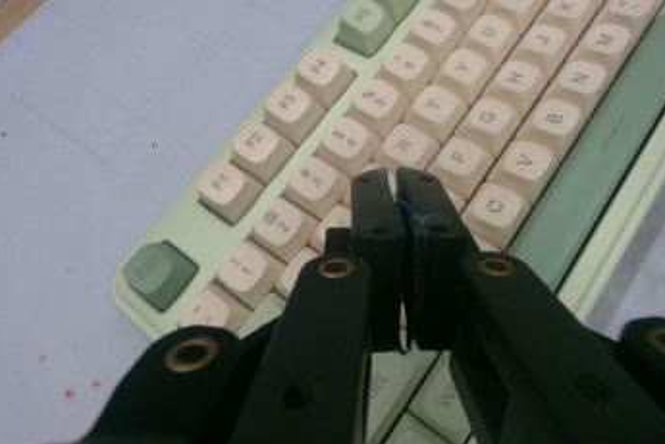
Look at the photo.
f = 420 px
The green corner key sits 14 centimeters from the camera.
The green corner key has a width of 2 centimeters.
The distance separating the green corner key seen at (159, 273) and the cream letter keys seen at (463, 124) is roughly 11 centimeters.
The cream letter keys are at a depth of 15 centimeters.
